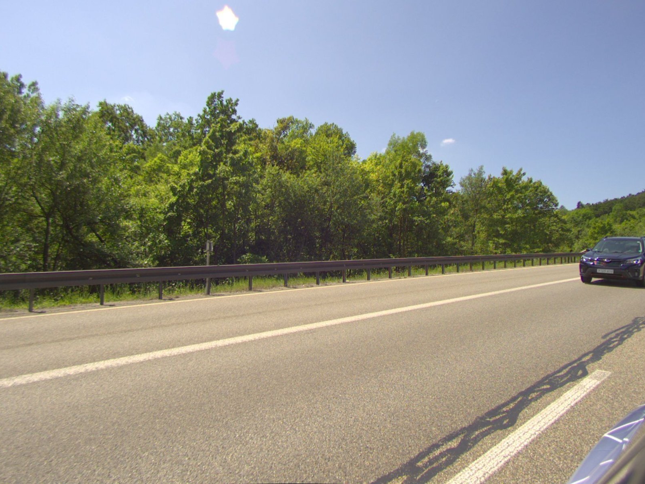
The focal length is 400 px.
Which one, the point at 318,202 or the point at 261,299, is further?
the point at 318,202

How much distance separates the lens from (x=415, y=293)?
36.1 feet

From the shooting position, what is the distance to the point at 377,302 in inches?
367

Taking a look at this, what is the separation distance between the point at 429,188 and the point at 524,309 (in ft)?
85.2

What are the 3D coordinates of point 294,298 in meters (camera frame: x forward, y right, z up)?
(9.70, -0.68, -1.31)

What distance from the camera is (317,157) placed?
2785cm

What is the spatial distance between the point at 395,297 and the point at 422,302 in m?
0.85

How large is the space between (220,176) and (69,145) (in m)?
5.81

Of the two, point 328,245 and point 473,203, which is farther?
point 473,203

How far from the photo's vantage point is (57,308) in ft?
26.6

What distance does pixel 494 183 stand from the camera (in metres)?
37.9

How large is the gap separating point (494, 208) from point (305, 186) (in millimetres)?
23126

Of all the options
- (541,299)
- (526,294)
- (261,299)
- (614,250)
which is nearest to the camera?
(261,299)

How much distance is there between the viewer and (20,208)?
1360 cm

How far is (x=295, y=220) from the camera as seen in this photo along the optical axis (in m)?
22.5

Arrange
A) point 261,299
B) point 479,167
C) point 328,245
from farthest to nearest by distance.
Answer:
point 479,167
point 328,245
point 261,299

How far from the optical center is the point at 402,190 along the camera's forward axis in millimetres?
28462

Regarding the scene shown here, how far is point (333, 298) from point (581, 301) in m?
6.07

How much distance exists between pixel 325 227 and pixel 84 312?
17.2 metres

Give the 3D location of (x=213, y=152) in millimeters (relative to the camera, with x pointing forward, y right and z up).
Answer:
(18419, -5096, 4045)

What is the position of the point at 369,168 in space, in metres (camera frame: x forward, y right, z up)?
(30.20, 3.47, 5.28)

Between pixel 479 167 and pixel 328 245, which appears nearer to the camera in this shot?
pixel 328 245

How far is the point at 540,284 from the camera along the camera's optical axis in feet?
45.3
